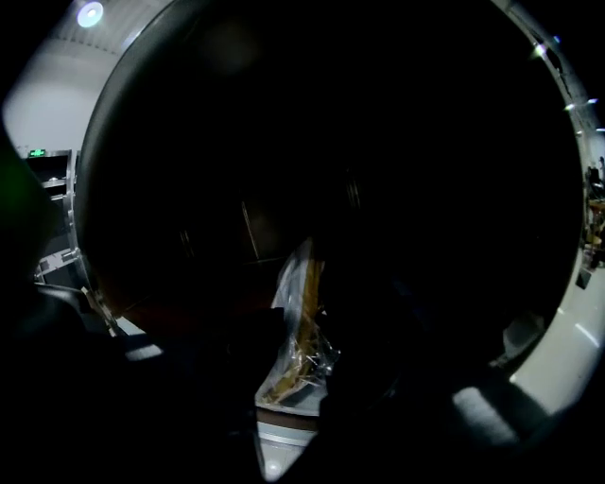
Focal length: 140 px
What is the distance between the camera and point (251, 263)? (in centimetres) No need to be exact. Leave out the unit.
51
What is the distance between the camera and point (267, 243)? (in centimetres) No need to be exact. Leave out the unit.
48
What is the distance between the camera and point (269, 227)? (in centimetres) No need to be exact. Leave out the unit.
47
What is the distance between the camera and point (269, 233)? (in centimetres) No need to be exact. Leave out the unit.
47
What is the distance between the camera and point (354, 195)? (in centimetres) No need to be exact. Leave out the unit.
40
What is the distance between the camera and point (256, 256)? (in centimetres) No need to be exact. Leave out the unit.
50
